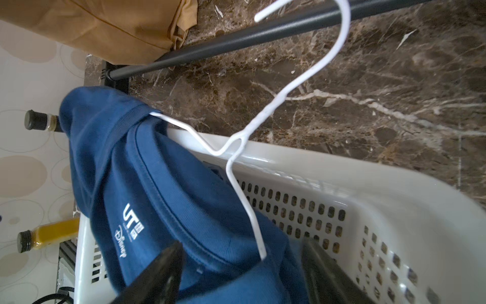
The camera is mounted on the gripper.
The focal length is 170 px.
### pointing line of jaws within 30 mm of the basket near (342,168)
Nope.

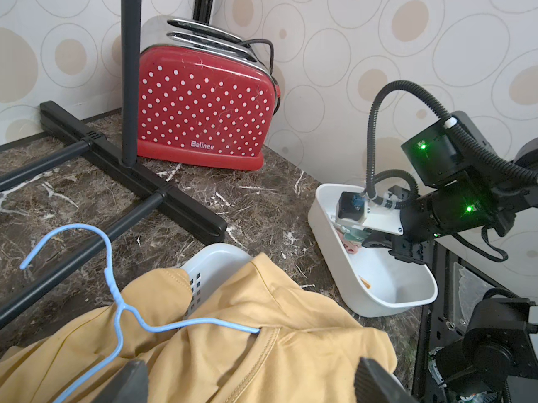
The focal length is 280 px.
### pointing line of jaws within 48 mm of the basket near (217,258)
Nope.

